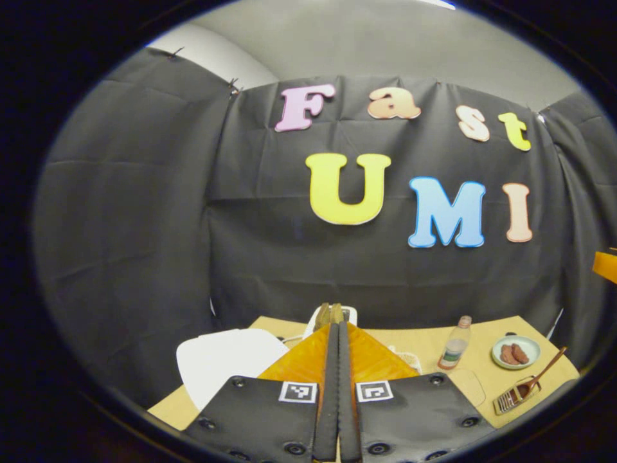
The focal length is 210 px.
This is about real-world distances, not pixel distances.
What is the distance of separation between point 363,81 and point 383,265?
1.049m

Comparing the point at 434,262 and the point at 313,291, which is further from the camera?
the point at 313,291

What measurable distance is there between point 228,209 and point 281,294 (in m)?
0.515

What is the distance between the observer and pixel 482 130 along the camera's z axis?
59.3 cm

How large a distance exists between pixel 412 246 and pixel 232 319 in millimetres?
989

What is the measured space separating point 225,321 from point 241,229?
1.959 feet

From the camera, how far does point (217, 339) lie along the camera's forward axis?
0.416 meters

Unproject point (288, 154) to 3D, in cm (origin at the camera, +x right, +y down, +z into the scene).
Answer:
(-10.0, -39.2, 86.7)

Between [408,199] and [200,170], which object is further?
[200,170]

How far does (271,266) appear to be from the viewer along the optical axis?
89.5 centimetres

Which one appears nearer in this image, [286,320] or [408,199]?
[408,199]

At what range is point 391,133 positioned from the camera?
29.37 inches

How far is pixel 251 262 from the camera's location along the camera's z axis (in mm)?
915

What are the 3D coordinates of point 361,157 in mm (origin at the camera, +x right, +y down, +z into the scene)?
(214, -356, 787)

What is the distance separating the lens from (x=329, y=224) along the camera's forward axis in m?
0.832

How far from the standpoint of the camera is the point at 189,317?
79.9 centimetres

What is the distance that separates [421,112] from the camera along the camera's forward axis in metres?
0.698
